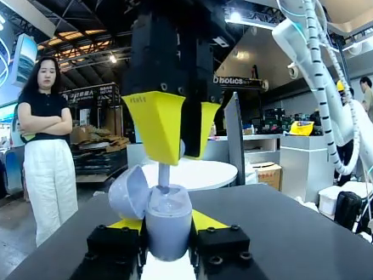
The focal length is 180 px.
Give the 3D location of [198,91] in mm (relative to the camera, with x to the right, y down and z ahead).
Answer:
(8, -30, 110)

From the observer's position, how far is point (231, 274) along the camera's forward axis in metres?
0.056

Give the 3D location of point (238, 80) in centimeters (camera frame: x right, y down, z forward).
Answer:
(185.6, -208.3, 589.7)

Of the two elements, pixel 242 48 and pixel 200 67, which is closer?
pixel 200 67

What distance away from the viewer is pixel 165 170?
0.100 metres

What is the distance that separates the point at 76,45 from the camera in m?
4.542

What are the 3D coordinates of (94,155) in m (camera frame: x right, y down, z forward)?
(-1.544, 0.257, 2.737)

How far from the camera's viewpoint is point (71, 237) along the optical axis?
0.297 meters

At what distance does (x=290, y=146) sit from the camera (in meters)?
2.011

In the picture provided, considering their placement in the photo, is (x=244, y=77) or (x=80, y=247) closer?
(x=80, y=247)

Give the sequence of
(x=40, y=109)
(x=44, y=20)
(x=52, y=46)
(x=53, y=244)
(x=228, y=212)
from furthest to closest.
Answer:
(x=52, y=46), (x=44, y=20), (x=40, y=109), (x=228, y=212), (x=53, y=244)

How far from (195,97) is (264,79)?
6.352 m

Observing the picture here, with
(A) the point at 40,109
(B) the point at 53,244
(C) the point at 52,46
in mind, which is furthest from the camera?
(C) the point at 52,46

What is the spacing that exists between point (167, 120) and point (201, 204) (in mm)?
488

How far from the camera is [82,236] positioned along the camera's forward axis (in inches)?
12.28

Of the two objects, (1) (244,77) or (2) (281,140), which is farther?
(1) (244,77)

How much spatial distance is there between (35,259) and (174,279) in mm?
264

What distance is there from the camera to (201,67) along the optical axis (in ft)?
0.365

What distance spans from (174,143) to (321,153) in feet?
7.364

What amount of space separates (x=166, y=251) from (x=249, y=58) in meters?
6.360

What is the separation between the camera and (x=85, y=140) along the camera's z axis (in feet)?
9.375

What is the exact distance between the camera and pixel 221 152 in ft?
4.603

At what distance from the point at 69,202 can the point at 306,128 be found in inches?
92.29
